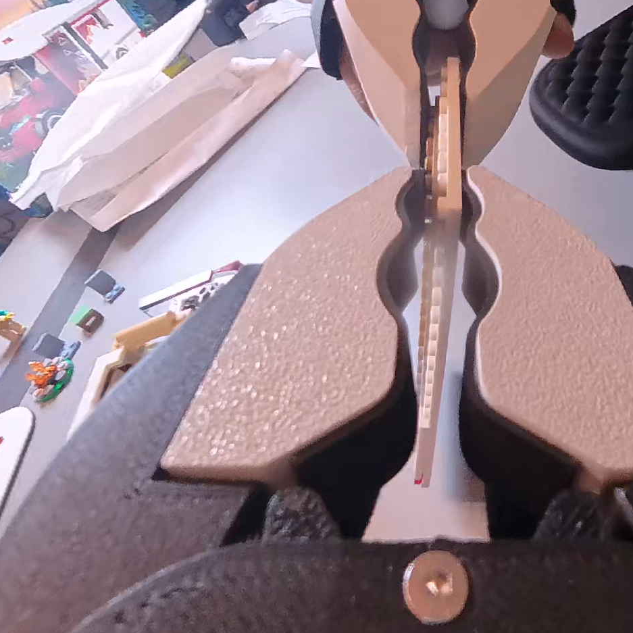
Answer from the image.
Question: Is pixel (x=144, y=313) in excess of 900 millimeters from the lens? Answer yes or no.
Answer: no

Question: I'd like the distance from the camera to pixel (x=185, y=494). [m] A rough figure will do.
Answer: 0.07 meters

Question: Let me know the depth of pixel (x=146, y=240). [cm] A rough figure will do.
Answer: 53 centimeters

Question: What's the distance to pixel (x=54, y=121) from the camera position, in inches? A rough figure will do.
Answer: 26 inches

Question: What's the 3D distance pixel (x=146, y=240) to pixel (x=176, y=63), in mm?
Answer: 314 millimeters

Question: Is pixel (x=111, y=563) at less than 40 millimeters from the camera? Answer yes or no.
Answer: no

